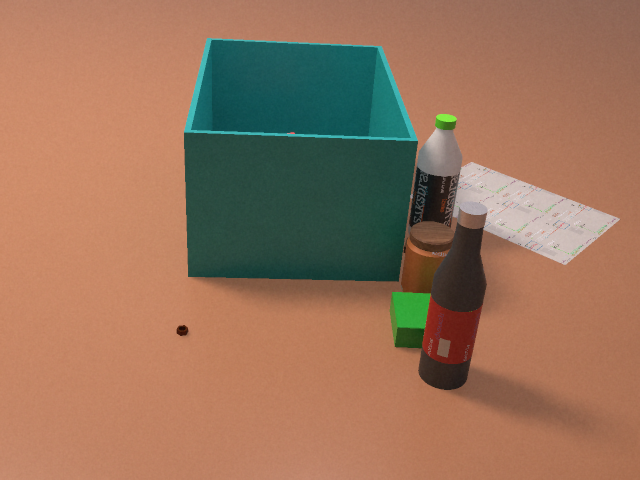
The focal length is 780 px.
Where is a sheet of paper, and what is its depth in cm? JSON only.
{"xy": [531, 214], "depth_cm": 132.0}
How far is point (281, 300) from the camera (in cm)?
106.2
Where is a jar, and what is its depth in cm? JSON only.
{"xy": [424, 255], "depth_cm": 103.5}
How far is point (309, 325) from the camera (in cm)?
101.9
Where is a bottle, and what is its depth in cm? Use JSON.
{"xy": [437, 175], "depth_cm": 115.7}
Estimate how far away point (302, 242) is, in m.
1.077
